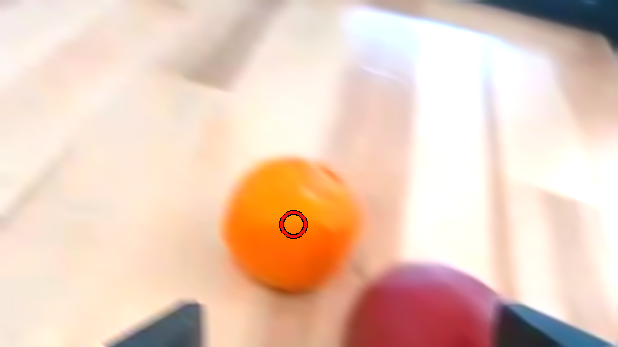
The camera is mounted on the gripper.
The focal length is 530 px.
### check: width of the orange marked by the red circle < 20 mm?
No.

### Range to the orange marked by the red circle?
Around 157 mm.

